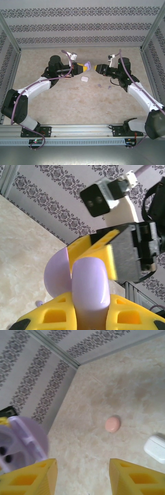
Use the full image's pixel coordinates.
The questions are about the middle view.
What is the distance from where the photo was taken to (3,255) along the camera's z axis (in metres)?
0.44

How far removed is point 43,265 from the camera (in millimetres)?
501

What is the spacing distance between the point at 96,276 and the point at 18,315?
334 millimetres

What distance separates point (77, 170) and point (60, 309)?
0.63m

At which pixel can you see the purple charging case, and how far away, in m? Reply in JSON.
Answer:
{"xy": [89, 285], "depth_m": 0.075}

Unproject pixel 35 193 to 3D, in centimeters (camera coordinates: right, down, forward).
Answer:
(-21.2, -24.4, 69.2)

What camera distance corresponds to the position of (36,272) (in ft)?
1.52

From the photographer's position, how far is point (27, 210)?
0.73 meters

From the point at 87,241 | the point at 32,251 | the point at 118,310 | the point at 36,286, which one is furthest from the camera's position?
the point at 32,251

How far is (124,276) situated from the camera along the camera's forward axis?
15.0cm

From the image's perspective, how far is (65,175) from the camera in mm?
629

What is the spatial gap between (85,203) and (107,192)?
1.49 inches

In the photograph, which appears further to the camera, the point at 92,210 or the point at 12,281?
the point at 12,281

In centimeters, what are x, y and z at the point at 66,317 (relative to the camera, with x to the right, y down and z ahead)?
(-0.7, 3.0, 6.5)

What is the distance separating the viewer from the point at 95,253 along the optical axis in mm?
141

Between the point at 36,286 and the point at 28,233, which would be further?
the point at 28,233

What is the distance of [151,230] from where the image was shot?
0.555 feet

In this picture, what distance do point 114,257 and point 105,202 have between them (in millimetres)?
80
